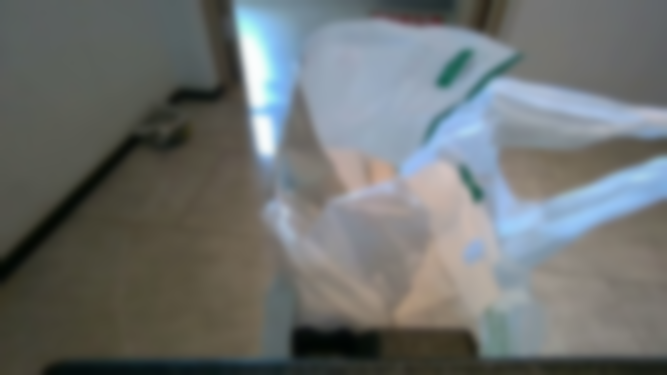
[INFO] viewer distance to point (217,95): 5.3 feet
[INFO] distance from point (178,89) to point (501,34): 4.7 feet
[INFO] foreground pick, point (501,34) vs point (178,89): Point (501,34)
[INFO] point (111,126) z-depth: 4.0 feet
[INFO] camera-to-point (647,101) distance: 4.4 feet
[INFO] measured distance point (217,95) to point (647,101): 6.1 feet
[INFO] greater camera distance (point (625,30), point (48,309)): Point (625,30)
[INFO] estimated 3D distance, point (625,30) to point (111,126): 6.2 feet
